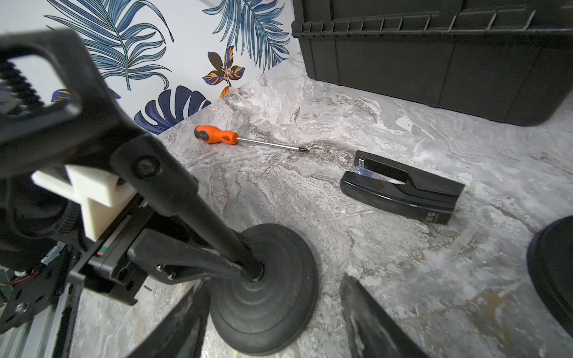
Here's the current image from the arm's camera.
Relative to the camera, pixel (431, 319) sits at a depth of 149mm.
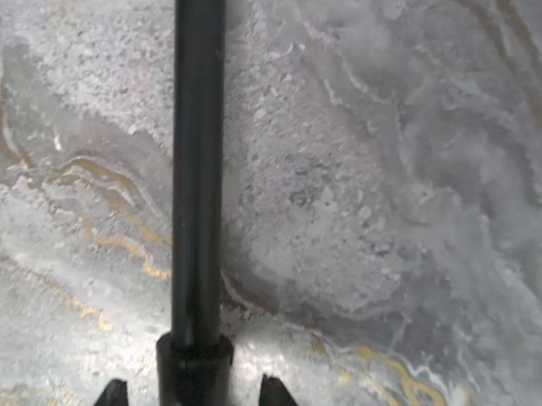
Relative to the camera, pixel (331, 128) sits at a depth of 117mm.
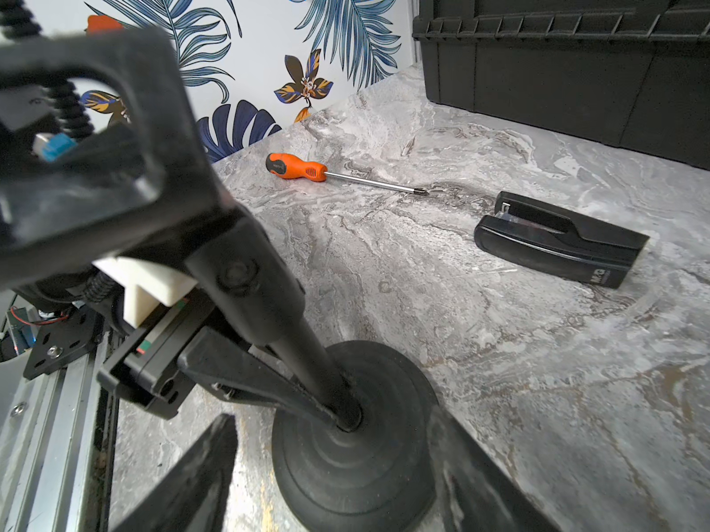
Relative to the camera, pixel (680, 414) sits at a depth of 172mm.
